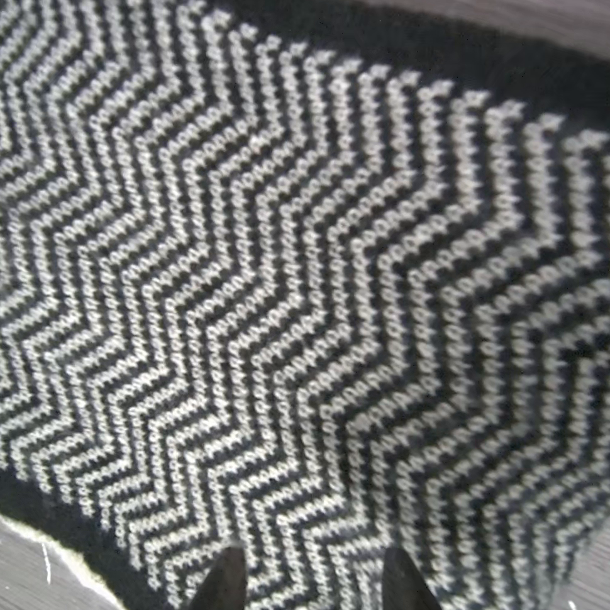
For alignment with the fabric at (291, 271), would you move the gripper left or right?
left
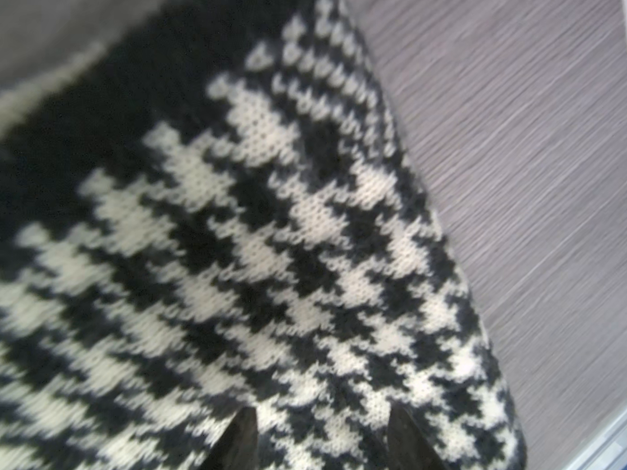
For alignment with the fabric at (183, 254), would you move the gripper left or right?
left
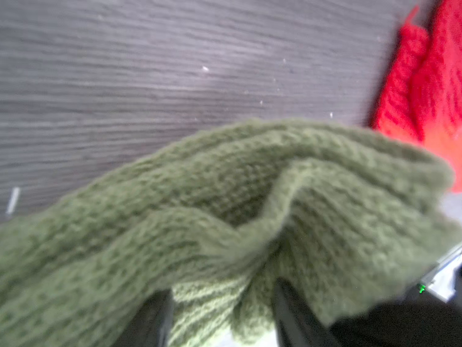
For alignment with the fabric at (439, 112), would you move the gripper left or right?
right
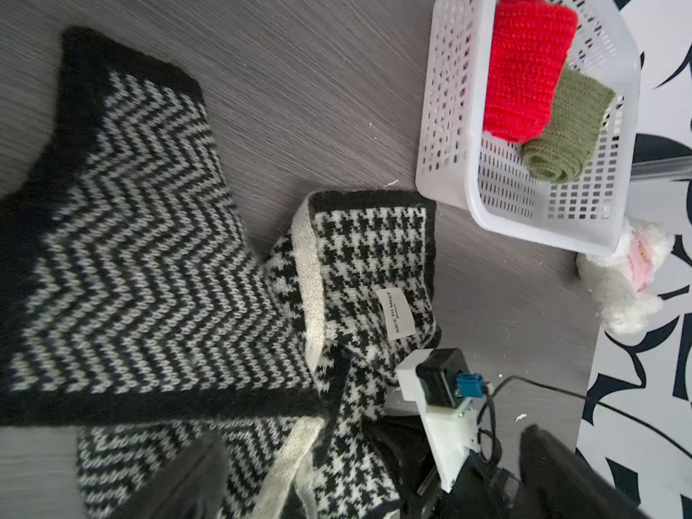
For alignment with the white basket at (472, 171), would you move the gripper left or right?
right
